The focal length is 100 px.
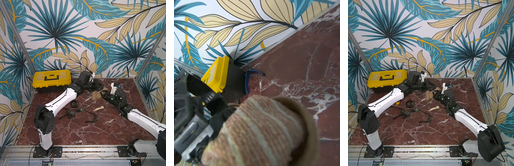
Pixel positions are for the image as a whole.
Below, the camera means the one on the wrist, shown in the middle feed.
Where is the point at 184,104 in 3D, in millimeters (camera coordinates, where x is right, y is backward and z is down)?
(-48, -55, 14)

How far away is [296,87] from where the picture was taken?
0.334 m

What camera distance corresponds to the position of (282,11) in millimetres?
391

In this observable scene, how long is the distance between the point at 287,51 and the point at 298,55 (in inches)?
2.02

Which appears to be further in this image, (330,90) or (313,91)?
(313,91)

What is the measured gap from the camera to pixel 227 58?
45.7cm

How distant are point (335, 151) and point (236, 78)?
0.371 metres

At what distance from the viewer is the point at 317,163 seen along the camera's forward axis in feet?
0.790

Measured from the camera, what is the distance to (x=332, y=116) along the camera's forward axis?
0.256 meters

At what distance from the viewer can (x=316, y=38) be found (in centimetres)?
35.1

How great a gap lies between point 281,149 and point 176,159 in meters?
0.098

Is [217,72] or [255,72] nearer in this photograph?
[217,72]

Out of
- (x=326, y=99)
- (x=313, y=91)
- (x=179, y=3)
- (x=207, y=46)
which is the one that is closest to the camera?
(x=326, y=99)

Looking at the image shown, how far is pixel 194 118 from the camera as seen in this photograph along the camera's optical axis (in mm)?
56

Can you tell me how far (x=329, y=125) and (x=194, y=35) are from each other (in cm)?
61.6

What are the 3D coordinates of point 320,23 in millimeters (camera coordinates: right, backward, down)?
(194, -363, -179)

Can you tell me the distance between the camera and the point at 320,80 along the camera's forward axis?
0.978 ft
